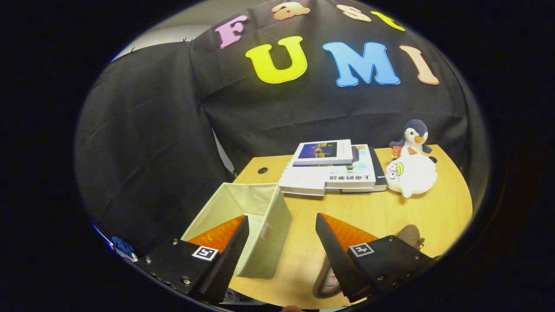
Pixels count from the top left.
The spot at x=173, y=109 lies at roughly 669 mm from the camera.
In camera coordinates, the spot at x=288, y=113 has a depth of 752 mm.
Looking at the spot at x=173, y=198 and the spot at x=226, y=259, the one further back is the spot at x=173, y=198.
The camera's distance to the spot at x=176, y=197 comes out to 722 mm.
Of the spot at x=249, y=197 and the spot at x=212, y=160, the one with the larger depth is the spot at x=212, y=160.
The direct distance between the spot at x=226, y=259 and the spot at x=176, y=197 works out to 944 mm.
